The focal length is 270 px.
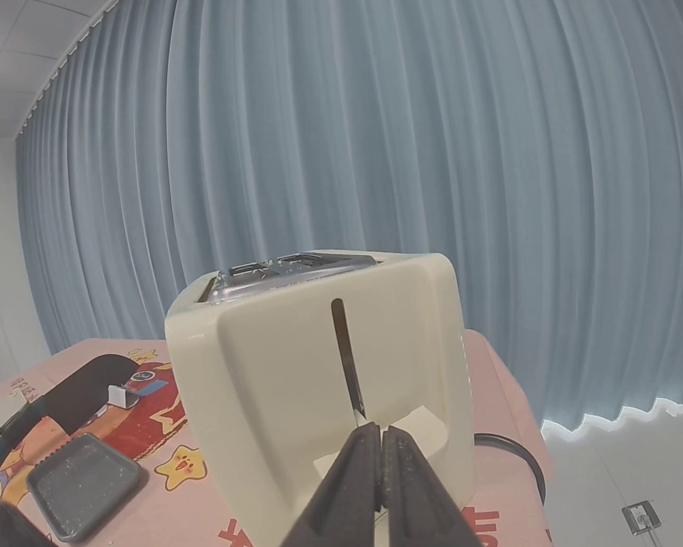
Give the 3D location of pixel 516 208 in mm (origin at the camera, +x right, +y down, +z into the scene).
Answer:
(553, -217, 758)

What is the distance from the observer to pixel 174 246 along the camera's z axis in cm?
117.0

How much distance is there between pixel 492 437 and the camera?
6.58 inches

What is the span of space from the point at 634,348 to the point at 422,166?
1086 millimetres

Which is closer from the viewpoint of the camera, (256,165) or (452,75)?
(452,75)

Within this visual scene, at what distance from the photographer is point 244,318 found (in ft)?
0.269

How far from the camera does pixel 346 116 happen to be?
0.840 metres

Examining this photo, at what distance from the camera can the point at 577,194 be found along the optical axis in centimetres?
68.5

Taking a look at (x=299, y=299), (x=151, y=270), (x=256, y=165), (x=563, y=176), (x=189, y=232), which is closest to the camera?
(x=299, y=299)

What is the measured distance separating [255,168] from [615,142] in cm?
128.5

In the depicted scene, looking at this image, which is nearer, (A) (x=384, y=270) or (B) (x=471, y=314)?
(A) (x=384, y=270)

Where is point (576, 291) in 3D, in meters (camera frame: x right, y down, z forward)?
(0.808, 0.052, 0.738)

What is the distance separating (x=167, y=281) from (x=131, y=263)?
0.348m

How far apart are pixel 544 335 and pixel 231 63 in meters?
1.614

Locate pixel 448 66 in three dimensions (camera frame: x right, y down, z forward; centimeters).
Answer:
(32.5, -69.4, 73.7)

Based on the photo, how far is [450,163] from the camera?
80.2 centimetres

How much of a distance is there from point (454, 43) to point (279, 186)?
0.783m

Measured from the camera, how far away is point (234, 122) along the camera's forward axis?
3.327 feet

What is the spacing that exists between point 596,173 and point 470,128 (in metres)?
0.459

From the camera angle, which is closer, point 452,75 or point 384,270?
point 384,270

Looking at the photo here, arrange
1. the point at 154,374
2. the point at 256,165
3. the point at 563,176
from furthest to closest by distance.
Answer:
the point at 256,165, the point at 563,176, the point at 154,374

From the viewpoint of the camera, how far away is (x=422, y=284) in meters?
0.104

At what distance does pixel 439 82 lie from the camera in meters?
0.753
